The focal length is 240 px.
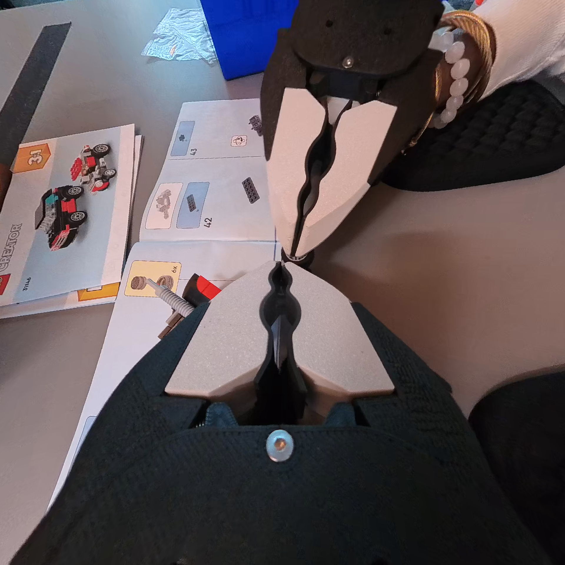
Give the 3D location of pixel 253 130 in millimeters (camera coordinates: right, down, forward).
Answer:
(-31, -164, 256)

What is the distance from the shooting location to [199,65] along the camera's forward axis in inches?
12.33

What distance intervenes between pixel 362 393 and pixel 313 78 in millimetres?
158

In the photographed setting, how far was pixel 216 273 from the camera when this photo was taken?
0.19 metres

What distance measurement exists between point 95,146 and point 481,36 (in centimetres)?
35.4

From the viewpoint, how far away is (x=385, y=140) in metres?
0.13

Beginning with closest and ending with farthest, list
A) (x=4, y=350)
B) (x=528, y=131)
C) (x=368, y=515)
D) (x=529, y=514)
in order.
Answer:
(x=368, y=515)
(x=529, y=514)
(x=4, y=350)
(x=528, y=131)

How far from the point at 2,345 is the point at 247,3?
0.37 meters

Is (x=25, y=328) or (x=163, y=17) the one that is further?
(x=163, y=17)

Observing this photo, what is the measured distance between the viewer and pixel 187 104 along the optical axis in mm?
282

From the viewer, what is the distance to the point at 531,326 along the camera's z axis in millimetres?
160

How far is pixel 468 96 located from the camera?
19.1 centimetres

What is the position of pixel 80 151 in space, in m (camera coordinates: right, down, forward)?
(-0.219, -0.141, 0.256)

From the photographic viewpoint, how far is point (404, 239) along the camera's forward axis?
0.19 metres

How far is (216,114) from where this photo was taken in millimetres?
271

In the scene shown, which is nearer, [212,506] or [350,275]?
[212,506]

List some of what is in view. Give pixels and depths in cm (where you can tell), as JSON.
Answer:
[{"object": "blue bin", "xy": [244, 36], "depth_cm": 25.9}, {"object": "small black wheel", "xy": [303, 261]}, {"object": "plastic bag", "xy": [180, 39], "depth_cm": 34.1}]

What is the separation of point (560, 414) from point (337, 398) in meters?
0.15
